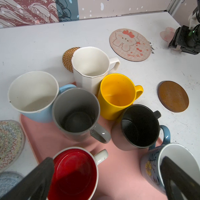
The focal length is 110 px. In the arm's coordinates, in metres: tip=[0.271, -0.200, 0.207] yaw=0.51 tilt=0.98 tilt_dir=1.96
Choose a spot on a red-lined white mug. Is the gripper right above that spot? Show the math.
Red-lined white mug: pixel (75, 173)
Spot straight below the gripper: (93, 163)
Offset right in the image ≈ -0.033 m
Offset up in the image ≈ -0.017 m
Image right, in the arm's axes = (cos(yaw), sin(yaw)) = (cos(0.51), sin(0.51)) = (0.873, 0.488)
Image up, in the arm's axes = (-sin(yaw), cos(yaw)) = (-0.488, 0.873)
Move = offset right × image right + offset up × image up = -0.033 × (0.873, 0.488) + (-0.017) × (-0.488, 0.873) = (-0.021, -0.031) m
New position = tip + move = (0.271, -0.200) + (-0.021, -0.031) = (0.250, -0.231) m
Length of the move = √((-0.021)² + (-0.031)²) = 0.037 m
Lined up (within 0.02 m)? 0.037 ≥ 0.02, so no
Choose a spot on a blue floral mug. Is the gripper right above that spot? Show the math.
Blue floral mug: pixel (149, 164)
Spot straight below the gripper: (93, 163)
Offset right in the image ≈ 0.108 m
Offset up in the image ≈ -0.003 m
Image right, in the arm's axes = (cos(yaw), sin(yaw)) = (cos(0.51), sin(0.51)) = (0.873, 0.488)
Image up, in the arm's axes = (-sin(yaw), cos(yaw)) = (-0.488, 0.873)
Move = offset right × image right + offset up × image up = 0.108 × (0.873, 0.488) + (-0.003) × (-0.488, 0.873) = (0.096, 0.050) m
New position = tip + move = (0.271, -0.200) + (0.096, 0.050) = (0.367, -0.150) m
Length of the move = √(0.096² + 0.050²) = 0.108 m
Lined up (within 0.02 m)? 0.108 ≥ 0.02, so no
